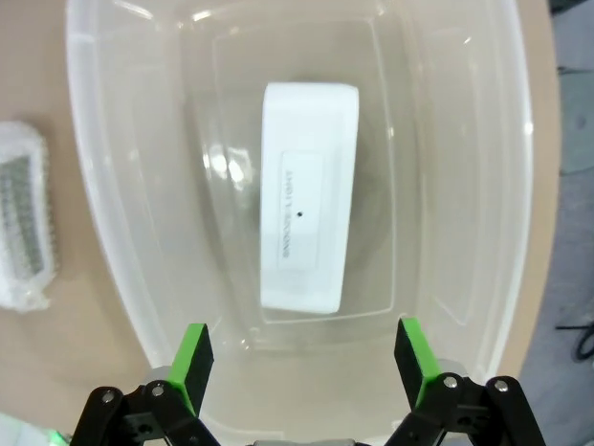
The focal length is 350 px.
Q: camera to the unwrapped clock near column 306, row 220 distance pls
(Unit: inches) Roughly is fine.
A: approx. 7 inches
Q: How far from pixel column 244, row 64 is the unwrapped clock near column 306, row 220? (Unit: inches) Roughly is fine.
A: approx. 5 inches
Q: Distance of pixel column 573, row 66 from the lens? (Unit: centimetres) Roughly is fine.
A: approx. 92 centimetres
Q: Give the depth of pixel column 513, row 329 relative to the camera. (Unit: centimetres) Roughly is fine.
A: approx. 29 centimetres
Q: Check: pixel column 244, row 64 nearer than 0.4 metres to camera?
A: yes
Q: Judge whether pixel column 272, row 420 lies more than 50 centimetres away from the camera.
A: no
